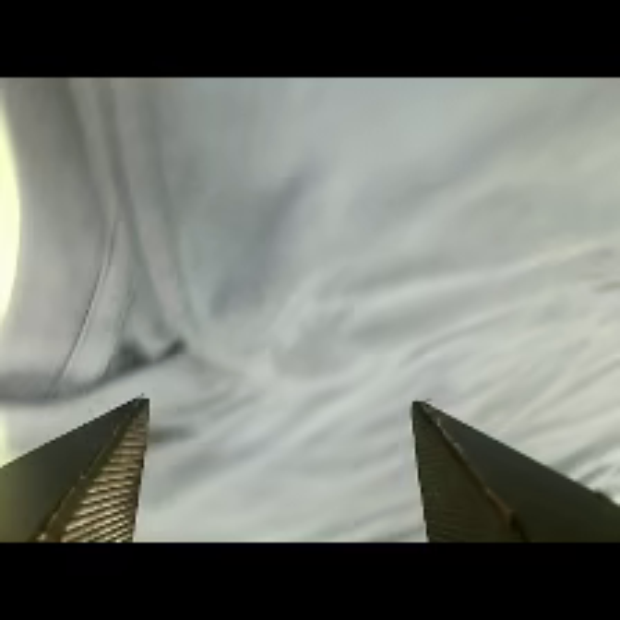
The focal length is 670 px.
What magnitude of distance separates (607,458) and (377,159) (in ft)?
0.94

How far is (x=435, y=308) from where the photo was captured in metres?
0.23

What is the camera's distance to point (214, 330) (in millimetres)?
204

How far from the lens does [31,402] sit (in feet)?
0.65

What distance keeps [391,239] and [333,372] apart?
2.26 inches

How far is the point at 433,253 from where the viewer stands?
21.3 cm

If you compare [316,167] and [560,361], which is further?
[560,361]

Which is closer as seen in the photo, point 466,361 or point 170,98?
point 170,98

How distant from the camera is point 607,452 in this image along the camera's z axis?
0.38m

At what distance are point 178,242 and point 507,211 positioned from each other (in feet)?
0.35

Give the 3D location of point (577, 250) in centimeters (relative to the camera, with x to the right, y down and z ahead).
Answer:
(10.3, -2.5, 23.7)

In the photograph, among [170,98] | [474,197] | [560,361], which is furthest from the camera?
[560,361]

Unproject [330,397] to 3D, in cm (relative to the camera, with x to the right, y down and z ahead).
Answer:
(1.6, 2.8, 24.7)

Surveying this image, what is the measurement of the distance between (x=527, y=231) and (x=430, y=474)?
5.52 inches

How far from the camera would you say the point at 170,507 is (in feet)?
0.86

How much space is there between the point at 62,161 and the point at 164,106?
2.7cm

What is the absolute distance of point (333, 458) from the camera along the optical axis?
0.911ft

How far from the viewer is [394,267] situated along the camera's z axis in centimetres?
21.1

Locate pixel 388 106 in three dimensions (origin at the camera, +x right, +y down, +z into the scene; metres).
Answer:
(0.025, -0.054, 0.169)

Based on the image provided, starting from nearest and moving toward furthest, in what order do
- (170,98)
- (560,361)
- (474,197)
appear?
(170,98) → (474,197) → (560,361)

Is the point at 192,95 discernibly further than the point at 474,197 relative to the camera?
No

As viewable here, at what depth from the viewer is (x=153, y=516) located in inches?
10.30
